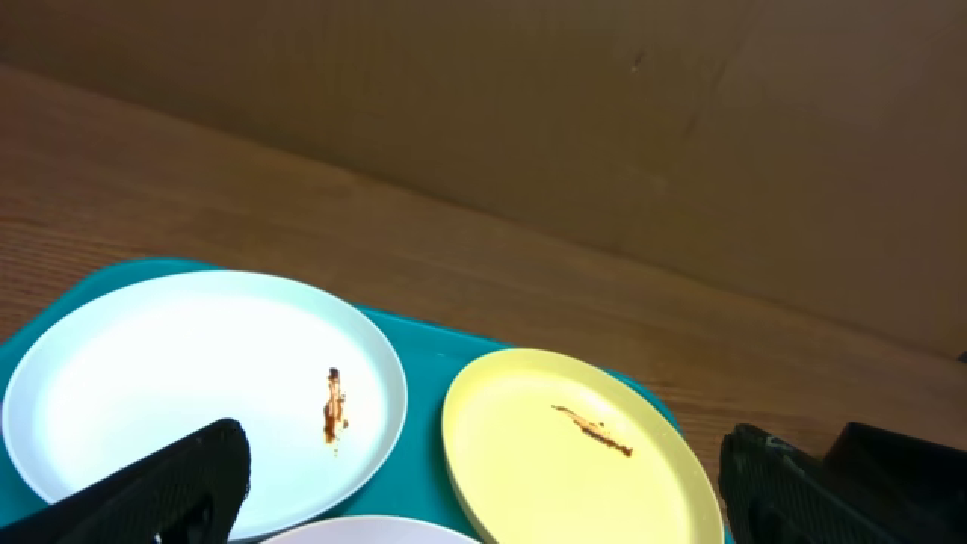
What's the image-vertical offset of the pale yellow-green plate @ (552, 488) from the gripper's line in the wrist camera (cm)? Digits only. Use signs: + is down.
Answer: 17.6
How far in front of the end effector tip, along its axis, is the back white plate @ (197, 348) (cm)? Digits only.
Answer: 16.7
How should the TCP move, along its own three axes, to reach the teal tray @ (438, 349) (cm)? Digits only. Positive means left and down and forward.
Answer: [3.4, 13.9, 23.1]
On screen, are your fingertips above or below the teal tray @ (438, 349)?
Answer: below
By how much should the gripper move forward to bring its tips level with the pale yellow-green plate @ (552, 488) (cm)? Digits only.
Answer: 13.8
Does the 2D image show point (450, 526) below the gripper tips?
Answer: yes
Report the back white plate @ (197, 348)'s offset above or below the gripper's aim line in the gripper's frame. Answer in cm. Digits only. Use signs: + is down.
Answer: 9.4
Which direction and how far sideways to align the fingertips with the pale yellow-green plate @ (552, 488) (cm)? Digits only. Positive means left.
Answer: -4.1
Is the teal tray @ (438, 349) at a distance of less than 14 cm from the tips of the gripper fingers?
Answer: no
